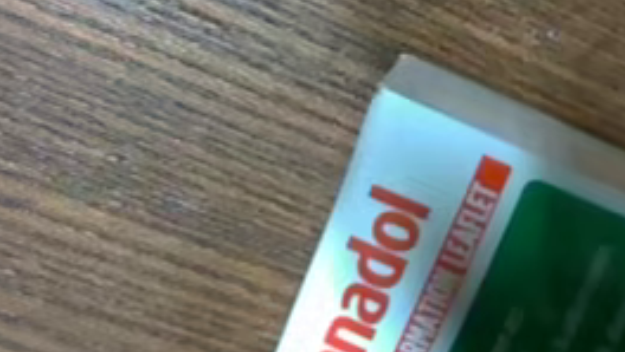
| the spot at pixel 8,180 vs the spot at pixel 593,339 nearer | the spot at pixel 593,339 |
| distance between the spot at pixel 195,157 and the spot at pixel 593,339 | 5.0 centimetres |
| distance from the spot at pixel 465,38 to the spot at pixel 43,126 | 4.8 centimetres |
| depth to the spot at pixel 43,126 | 9.4 centimetres |
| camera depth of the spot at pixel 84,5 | 8.9 centimetres |
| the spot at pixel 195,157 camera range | 9.2 centimetres |
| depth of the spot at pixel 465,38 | 8.4 centimetres |
